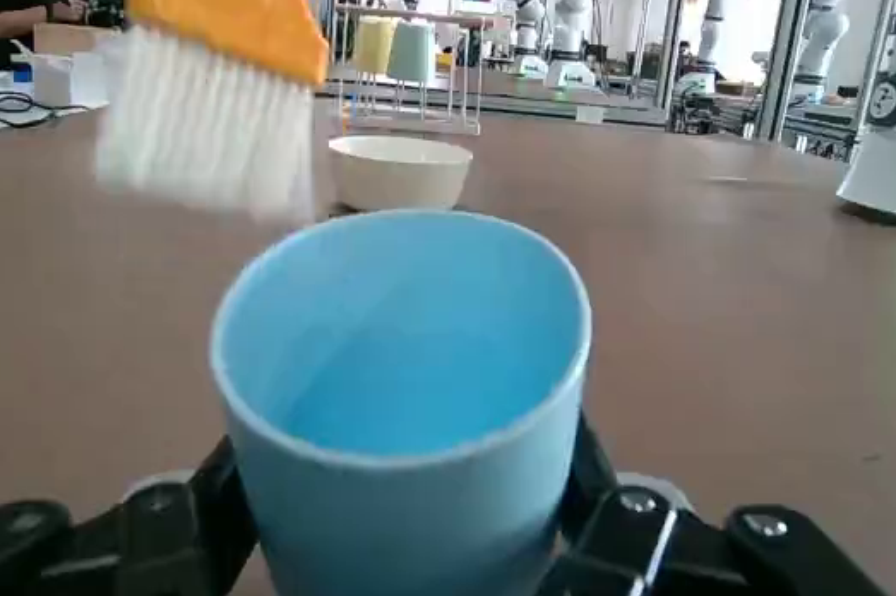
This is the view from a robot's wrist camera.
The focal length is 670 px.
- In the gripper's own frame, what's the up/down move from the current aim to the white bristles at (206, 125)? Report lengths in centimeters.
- 7.0cm up.
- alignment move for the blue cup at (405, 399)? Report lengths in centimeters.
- 0.3cm to the left, 0.9cm up.
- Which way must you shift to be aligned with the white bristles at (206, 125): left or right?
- Left.
